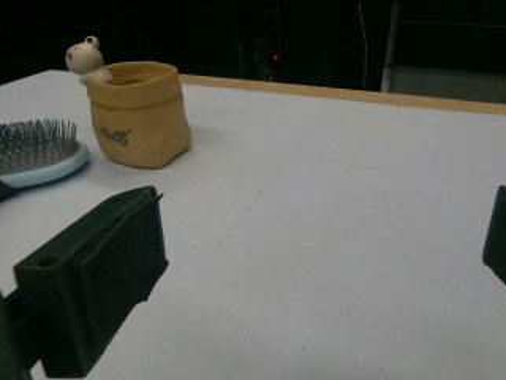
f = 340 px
Input: To move the hairbrush away from the middle of the image, do I slide it left or right?
Output: left
Input: Suppose a fan blew on the tan bag-shaped pot at (138,116) from the side that faces away from the centre of the picture. Which way would it get pushed, left or right?
Output: right
